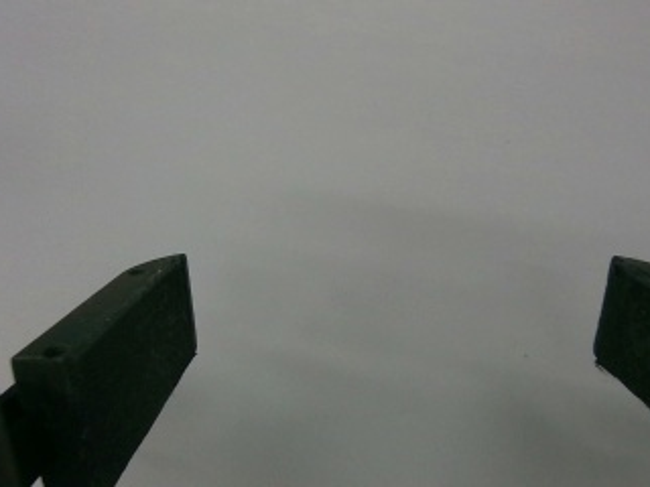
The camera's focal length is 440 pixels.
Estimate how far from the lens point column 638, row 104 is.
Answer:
Close to 189mm.
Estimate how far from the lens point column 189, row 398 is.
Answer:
Close to 117mm.
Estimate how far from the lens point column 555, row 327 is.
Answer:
Close to 123mm.
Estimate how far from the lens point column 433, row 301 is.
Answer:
Close to 131mm.
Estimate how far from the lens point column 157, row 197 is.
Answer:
Close to 165mm.
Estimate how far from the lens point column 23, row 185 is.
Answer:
Close to 173mm.
